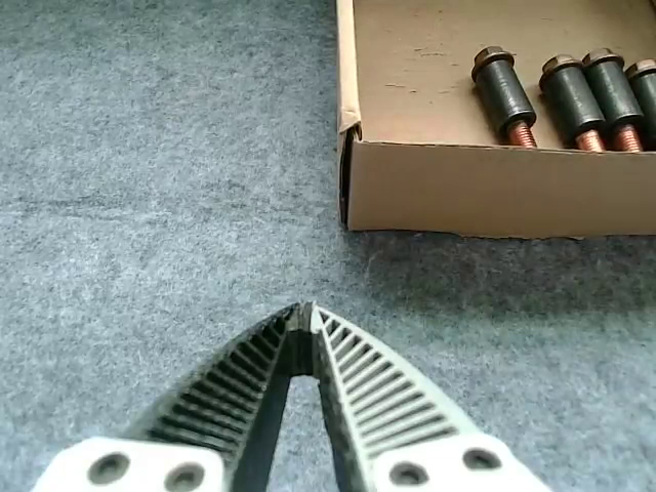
[INFO] camera range to point <220, 366>: 0.097 m
[INFO] point <117, 167> depth estimate: 0.191 m
[INFO] viewer distance to point <449, 64>: 0.216 m
[INFO] camera-to-point <66, 323> distance: 0.163 m
[INFO] viewer distance to point <530, 56>: 0.221 m
[INFO] Euclidean distance point <530, 56> to point <117, 167>: 0.193 m
[INFO] 3D distance between point <66, 323> and point <231, 39>: 0.145 m
[INFO] depth to point <231, 39>: 0.222 m
